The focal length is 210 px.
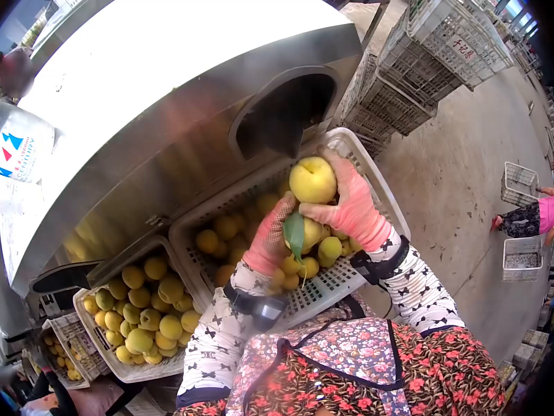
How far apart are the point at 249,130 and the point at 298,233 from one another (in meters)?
0.206

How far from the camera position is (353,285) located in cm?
46.1

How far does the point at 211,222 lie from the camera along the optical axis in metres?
0.617

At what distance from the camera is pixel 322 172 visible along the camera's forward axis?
29.3 cm

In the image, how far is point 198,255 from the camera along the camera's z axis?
558mm

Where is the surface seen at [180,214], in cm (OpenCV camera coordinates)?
(-22.1, 1.4, 45.6)

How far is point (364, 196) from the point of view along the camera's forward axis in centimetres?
28.8

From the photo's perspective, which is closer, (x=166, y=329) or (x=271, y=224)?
(x=271, y=224)

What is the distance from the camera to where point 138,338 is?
0.446m

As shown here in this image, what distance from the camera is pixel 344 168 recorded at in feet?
0.962

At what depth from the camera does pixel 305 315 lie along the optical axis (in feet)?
1.505

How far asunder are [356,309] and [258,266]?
267 millimetres

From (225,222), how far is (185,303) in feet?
0.904

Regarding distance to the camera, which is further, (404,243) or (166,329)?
(166,329)

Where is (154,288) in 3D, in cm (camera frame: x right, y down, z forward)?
(-38.1, 25.1, 55.0)

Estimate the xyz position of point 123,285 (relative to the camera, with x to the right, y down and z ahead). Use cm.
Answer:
(-48.7, 24.5, 51.4)

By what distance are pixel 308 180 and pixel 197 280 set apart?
14.14 inches

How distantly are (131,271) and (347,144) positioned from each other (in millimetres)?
711

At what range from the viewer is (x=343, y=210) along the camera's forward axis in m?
0.294

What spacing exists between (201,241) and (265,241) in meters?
0.314
